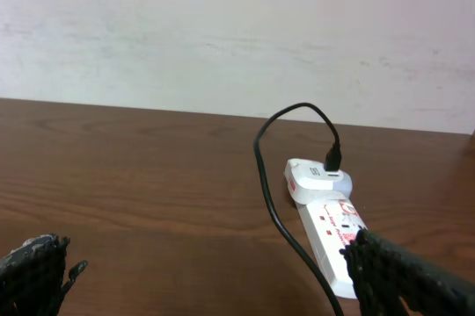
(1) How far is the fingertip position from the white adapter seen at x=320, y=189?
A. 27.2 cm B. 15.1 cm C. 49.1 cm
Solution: A
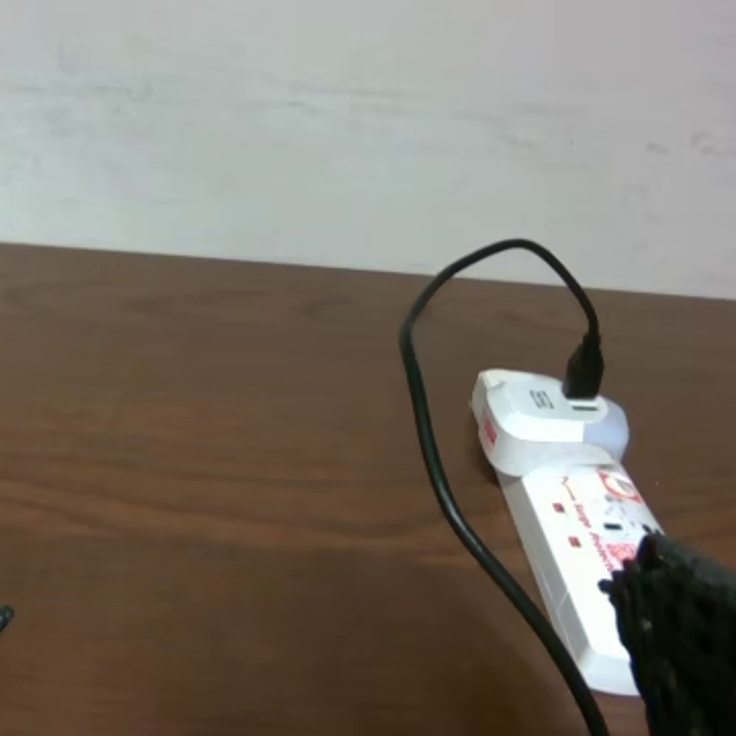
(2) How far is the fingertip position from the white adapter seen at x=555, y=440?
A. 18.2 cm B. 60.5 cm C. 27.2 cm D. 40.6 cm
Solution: C
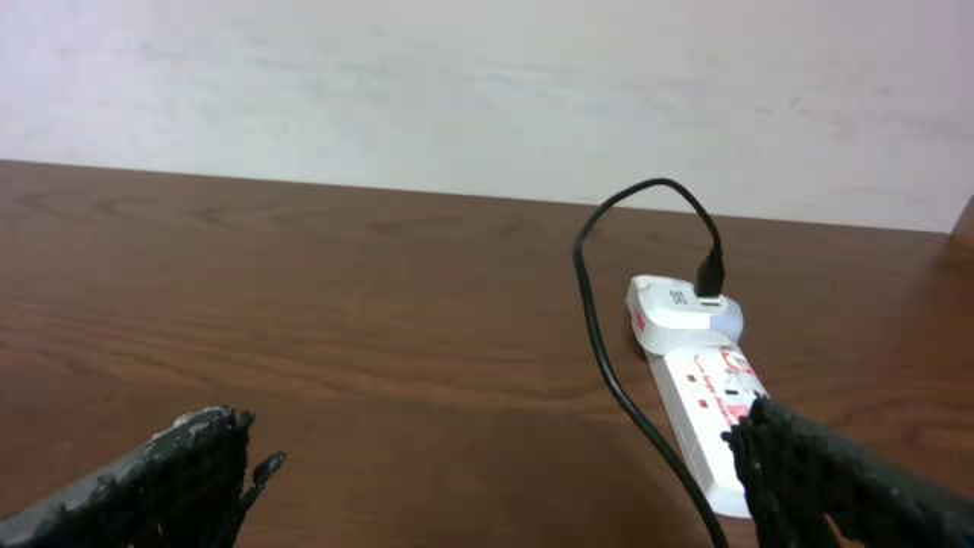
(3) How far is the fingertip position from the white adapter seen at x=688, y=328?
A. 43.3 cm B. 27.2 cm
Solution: B
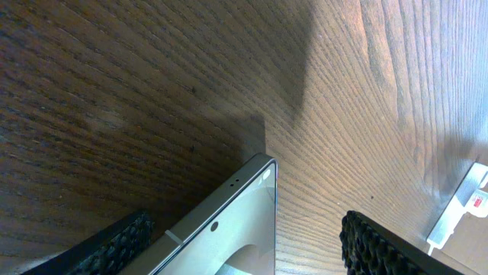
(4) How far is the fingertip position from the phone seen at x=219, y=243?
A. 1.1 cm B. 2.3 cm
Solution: A
